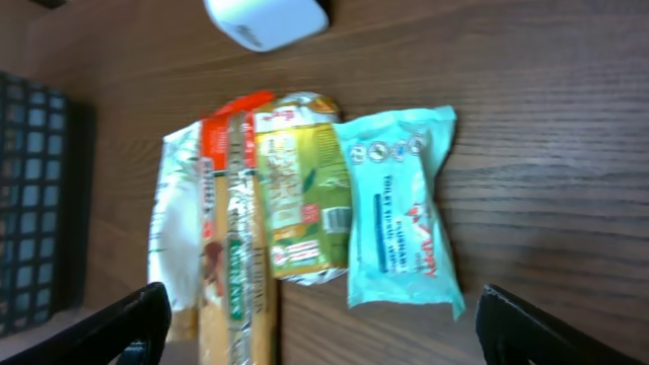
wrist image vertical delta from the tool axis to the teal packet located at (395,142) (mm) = up 7
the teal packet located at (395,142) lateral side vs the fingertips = right
